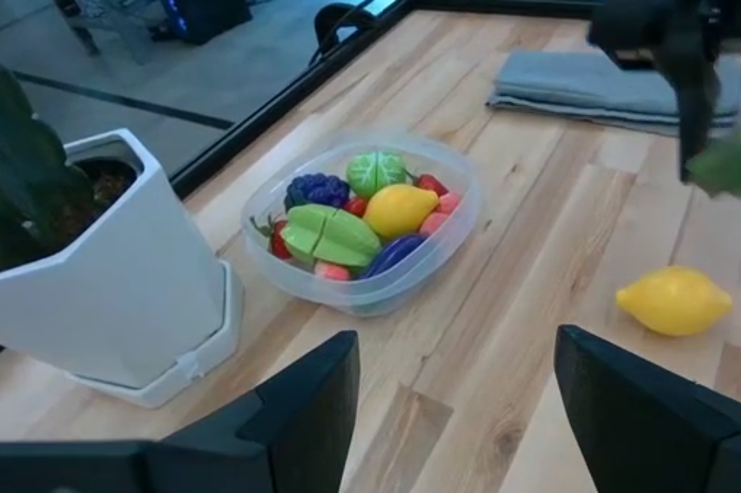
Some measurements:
Prompt: To make the tupperware bump the tall green cactus by a sideways shove, should the shove go rightward or leftward, as the camera sees it?
A: leftward B: rightward
Response: A: leftward

Prompt: If a sensor reports each object's distance from the lens in meters, which reading would be lower, the tupperware or the tall green cactus?
A: the tall green cactus B: the tupperware
Response: A: the tall green cactus

Prompt: Suppose the picture is spun 180°: on which side of the tall green cactus does the tupperware land, right or left?
A: right B: left
Response: B: left

